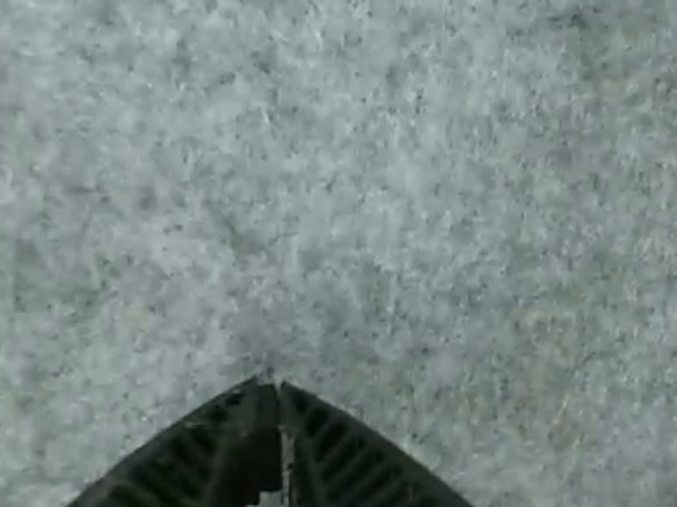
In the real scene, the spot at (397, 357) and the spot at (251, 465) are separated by 4.3 cm, point to point.
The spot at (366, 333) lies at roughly 15.1 cm from the camera.
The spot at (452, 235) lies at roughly 15.6 cm from the camera.
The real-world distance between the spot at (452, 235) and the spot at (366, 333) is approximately 2.6 cm.
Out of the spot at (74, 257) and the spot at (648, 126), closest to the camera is the spot at (74, 257).
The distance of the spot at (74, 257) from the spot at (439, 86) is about 7.6 cm.
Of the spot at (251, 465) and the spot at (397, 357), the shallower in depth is the spot at (251, 465).
